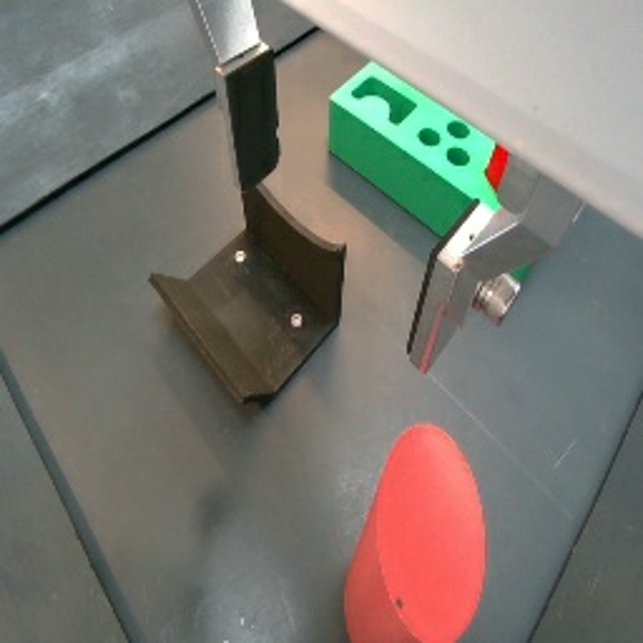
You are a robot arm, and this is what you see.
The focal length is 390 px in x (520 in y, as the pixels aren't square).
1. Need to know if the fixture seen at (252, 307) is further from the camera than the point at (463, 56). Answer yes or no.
yes
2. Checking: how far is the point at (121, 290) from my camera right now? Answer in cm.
35.9 centimeters
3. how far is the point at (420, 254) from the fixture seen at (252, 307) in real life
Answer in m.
0.166 meters
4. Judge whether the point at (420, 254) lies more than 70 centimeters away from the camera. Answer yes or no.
no
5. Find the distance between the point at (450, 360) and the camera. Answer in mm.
330 millimeters
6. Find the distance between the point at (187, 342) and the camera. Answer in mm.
335 millimeters
